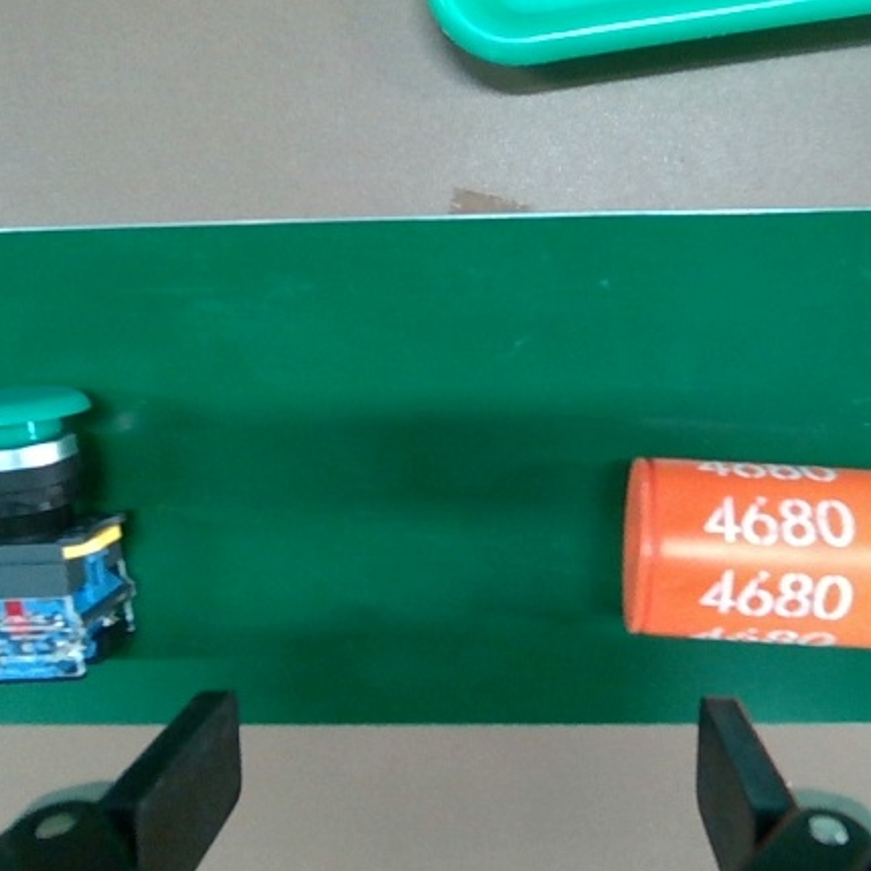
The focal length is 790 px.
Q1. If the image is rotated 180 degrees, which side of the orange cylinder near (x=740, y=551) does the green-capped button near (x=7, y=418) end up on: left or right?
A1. right

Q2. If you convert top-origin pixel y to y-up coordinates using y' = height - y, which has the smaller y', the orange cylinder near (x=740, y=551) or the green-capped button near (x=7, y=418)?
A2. the orange cylinder

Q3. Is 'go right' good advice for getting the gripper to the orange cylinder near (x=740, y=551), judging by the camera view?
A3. yes

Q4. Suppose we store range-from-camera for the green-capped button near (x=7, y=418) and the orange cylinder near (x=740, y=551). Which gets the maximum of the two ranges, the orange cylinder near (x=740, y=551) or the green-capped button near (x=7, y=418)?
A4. the green-capped button

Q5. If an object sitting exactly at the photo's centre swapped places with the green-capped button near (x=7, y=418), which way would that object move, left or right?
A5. left

